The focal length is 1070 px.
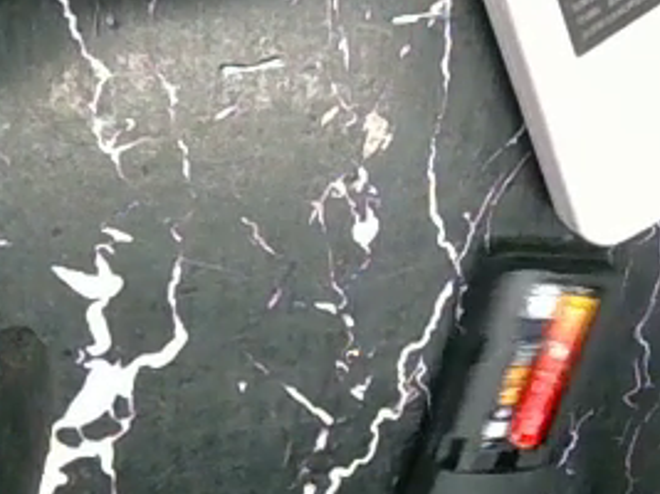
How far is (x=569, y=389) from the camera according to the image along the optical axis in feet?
0.88

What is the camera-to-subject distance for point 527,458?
273 mm

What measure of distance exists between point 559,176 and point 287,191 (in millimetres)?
57

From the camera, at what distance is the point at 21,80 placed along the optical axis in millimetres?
182

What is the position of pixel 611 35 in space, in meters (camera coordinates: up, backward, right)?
(0.041, -0.205, 0.055)

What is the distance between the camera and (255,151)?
206mm

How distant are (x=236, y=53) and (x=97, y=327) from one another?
0.198 feet

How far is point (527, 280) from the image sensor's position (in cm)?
24.5

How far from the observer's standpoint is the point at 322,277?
8.94 inches

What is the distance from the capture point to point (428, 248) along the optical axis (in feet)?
0.77

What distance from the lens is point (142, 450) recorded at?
0.23 m

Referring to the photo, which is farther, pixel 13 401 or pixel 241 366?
pixel 241 366

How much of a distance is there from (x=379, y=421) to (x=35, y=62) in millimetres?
119

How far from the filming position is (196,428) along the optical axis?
9.19 inches

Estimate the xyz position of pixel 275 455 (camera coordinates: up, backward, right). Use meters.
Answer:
(-0.048, -0.246, -0.012)

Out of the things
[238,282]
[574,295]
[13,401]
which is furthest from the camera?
[574,295]

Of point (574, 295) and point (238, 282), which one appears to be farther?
point (574, 295)

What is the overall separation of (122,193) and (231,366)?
0.159ft

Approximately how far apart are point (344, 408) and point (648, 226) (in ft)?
0.26

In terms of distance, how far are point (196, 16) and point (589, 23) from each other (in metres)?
0.07

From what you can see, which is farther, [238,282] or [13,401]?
[238,282]

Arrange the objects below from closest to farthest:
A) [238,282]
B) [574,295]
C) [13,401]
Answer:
[13,401], [238,282], [574,295]

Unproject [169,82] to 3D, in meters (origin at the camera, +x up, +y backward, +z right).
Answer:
(0.030, -0.193, -0.028)
